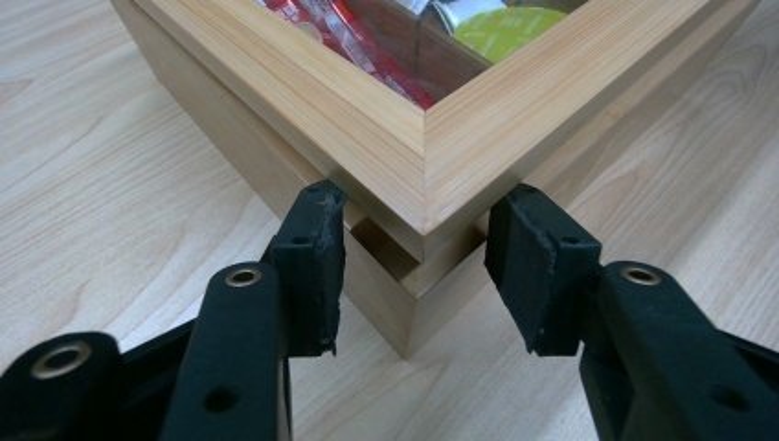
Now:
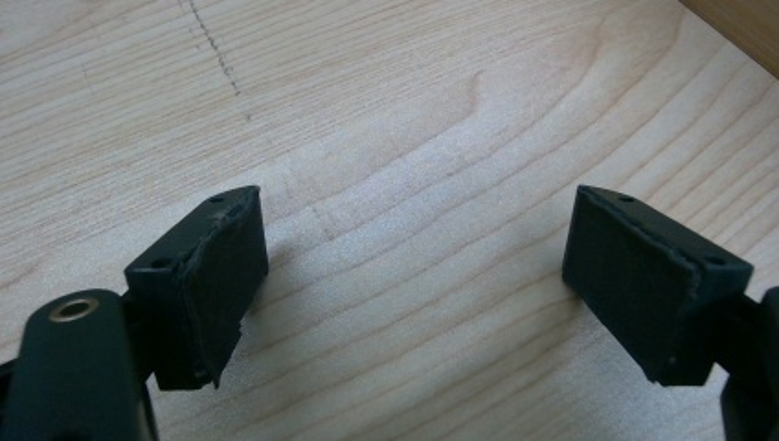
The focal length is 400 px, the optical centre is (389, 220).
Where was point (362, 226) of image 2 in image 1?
out of view
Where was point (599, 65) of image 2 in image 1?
[179, 253]
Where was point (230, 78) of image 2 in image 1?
out of view
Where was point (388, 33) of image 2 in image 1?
[24, 261]
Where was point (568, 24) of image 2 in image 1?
[165, 222]
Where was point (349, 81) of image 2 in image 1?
out of view
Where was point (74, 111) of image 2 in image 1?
out of view
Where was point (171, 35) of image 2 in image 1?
out of view
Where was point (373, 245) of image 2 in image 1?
out of view
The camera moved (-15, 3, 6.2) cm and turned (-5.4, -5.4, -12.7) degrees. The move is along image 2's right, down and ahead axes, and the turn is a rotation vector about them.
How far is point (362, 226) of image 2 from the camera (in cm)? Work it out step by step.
Match in image 1: out of view, so can't triangulate
Depth ≈ 10.7 cm
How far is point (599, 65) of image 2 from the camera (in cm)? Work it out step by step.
Match in image 1: (179, 253)
Lens distortion: small
Without the rotation = (179, 253) rotated by (5.4, 5.4, 12.7) degrees = (226, 174)
Disparity in x = 226 - 599 = -373 px
Pixels from centre = 226 - 389 = -163 px
Depth = (focal length × move right - pixels from centre × move ahead) / disparity = (400 × (-15) - (-163) × 6.2) / (-373) = (-6000 - (-1010.6)) / (-373) = -4989.4 / (-373) = 13.4 cm
